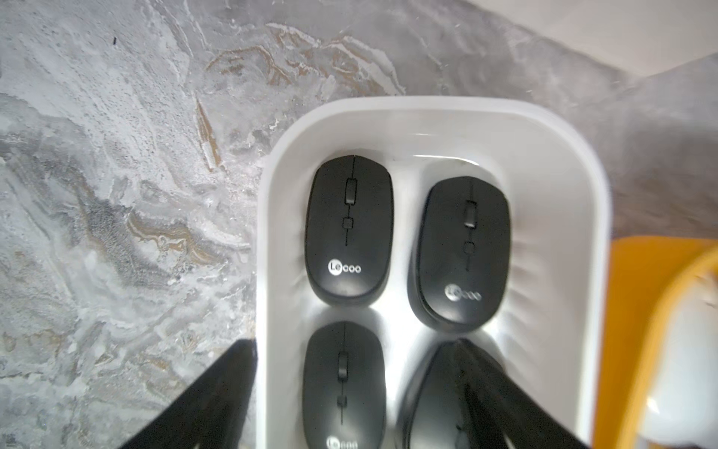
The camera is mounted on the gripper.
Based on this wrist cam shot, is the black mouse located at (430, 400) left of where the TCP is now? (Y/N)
N
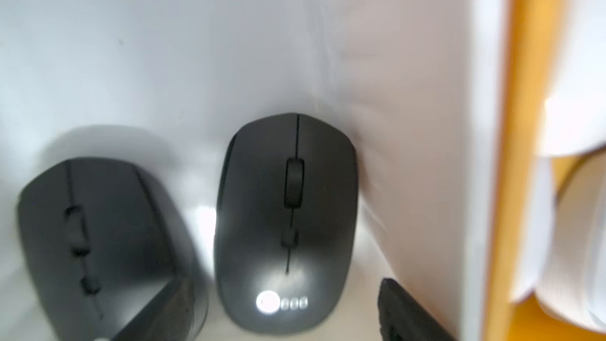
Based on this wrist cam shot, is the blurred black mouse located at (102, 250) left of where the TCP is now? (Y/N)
Y
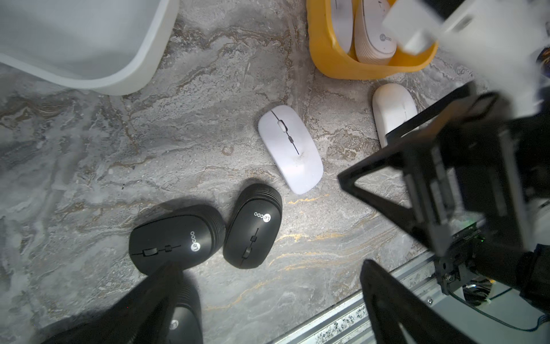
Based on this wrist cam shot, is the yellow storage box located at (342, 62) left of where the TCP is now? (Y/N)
N
